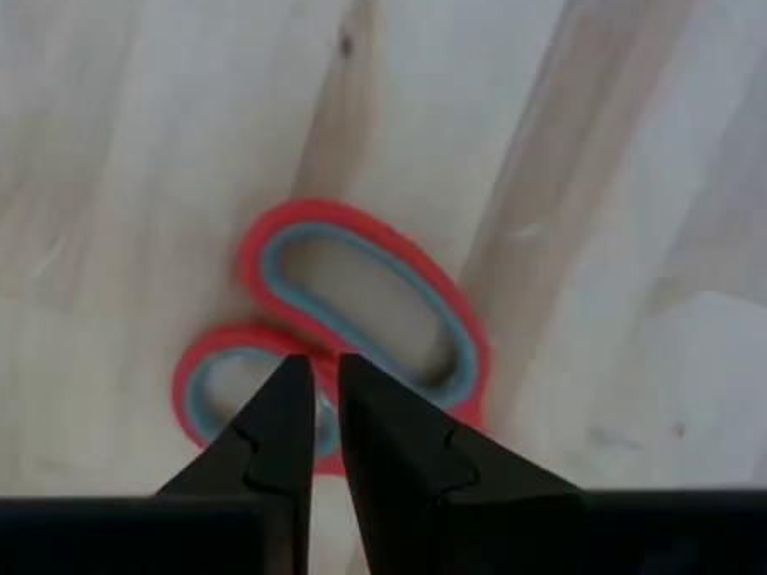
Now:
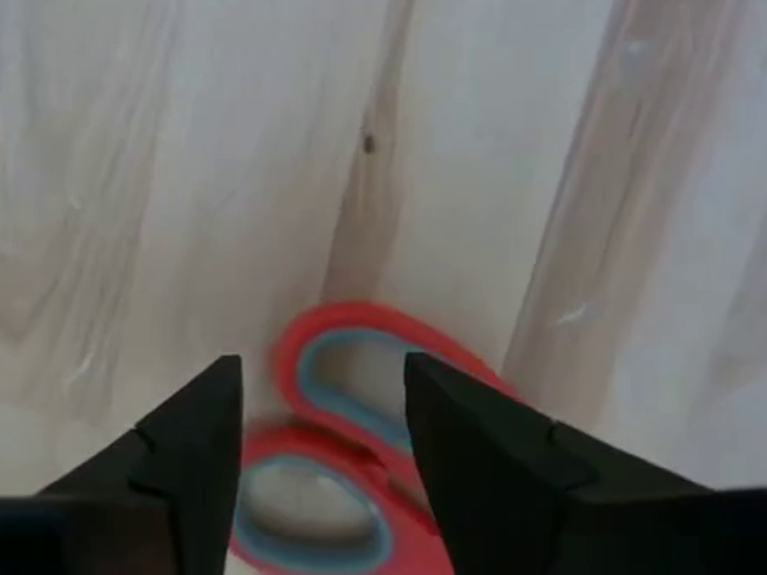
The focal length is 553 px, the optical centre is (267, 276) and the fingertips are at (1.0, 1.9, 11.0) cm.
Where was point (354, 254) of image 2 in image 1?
[325, 155]
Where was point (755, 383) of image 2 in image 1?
[690, 308]
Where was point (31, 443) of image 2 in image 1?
[0, 331]
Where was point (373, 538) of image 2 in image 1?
[323, 430]
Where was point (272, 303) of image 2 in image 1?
[238, 195]
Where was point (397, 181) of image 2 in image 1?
[371, 88]
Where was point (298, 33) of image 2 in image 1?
out of view
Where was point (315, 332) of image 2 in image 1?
[280, 228]
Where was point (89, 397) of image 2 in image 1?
[57, 285]
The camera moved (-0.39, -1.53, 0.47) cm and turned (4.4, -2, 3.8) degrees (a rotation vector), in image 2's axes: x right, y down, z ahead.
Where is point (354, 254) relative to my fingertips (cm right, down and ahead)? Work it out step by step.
Same point in image 1: (325, 155)
Lens distortion: small
With the camera's turn undone = (325, 155) rotated by (-4.4, 2, -3.8) degrees = (337, 194)
Parallax in y = 194 − 254 = -60 px
Pixels from centre = 194 − 276 = -82 px
Depth = (focal length × move down − pixels from centre × move ahead) / parallax = (553 × (-1.53) − (-82) × 0.47) / (-60) = (-846.09 − (-38.54)) / (-60) = -807.55 / (-60) = 13.5 cm
Right of the camera = (x − centre x) × depth / focal length = (354 − 267) × 13.5 / 553 = 2.1 cm
Down from the camera = (y − centre y) × depth / focal length = (254 − 276) × 13.5 / 553 = -0.5 cm
From the fingertips = (right, down, depth) − fingertips = (2.1, -0.5, 13.5) − (1.0, 1.9, 11.0) = (1.1, -2.4, 2.5) cm
Between the fingers? no
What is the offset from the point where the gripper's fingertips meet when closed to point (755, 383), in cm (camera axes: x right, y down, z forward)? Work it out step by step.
Same point in image 1: (690, 308)
Lens distortion: small
With the camera's turn undone = (690, 308) rotated by (-4.4, 2, -3.8) degrees = (727, 323)
Parallax in y = 323 − 383 = -60 px
Pixels from centre = 323 − 276 = 47 px
Depth = (focal length × move down − pixels from centre × move ahead) / parallax = (553 × (-1.53) − 47 × 0.47) / (-60) = (-846.09 − 22.09) / (-60) = -868.18 / (-60) = 14.5 cm
Right of the camera ≈ 13.0 cm
Down from the camera ≈ 2.8 cm
From the fingertips = (right, down, depth) − fingertips = (13.0, 2.8, 14.5) − (1.0, 1.9, 11.0) = (12.0, 0.9, 3.5) cm
Between the fingers? no
